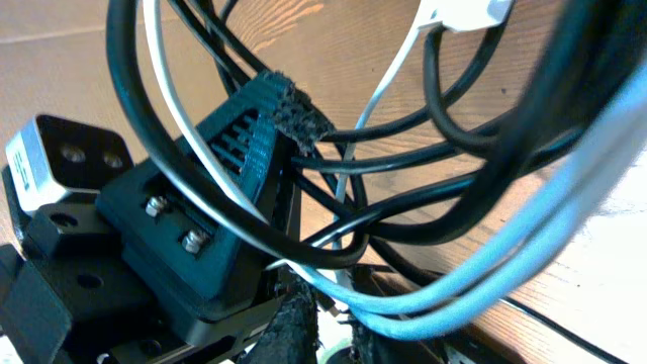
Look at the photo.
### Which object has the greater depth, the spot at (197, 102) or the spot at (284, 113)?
The spot at (197, 102).

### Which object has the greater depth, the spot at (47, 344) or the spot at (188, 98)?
The spot at (188, 98).

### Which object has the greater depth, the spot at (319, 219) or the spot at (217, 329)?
The spot at (319, 219).

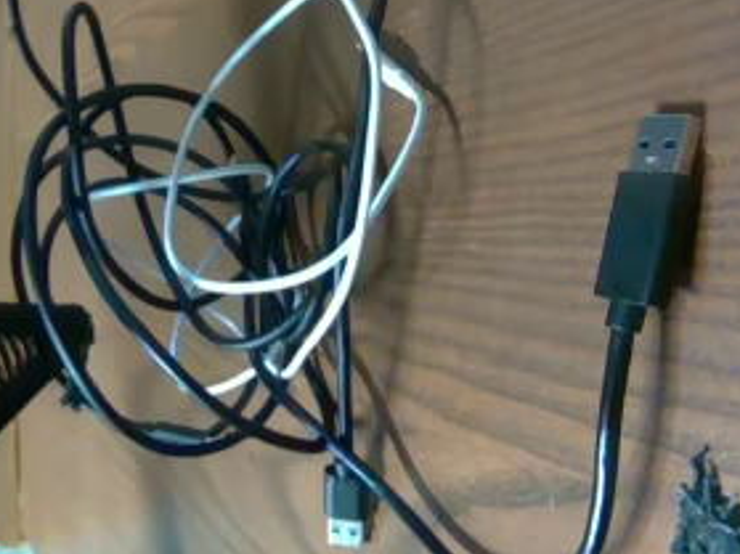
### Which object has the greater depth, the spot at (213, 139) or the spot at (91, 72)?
The spot at (91, 72).

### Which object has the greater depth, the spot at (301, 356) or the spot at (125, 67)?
The spot at (125, 67).

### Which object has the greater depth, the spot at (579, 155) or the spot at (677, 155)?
The spot at (579, 155).

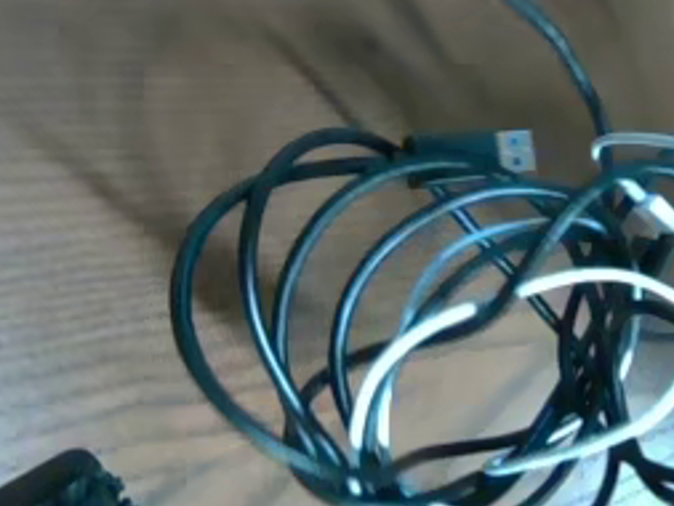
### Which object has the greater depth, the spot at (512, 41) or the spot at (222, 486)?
The spot at (512, 41).

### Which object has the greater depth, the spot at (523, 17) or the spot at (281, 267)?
The spot at (523, 17).

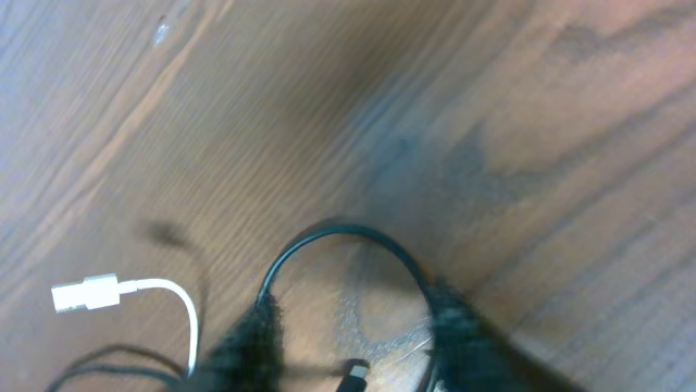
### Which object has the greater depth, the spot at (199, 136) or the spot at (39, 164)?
The spot at (39, 164).

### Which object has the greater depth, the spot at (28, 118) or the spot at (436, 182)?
The spot at (28, 118).

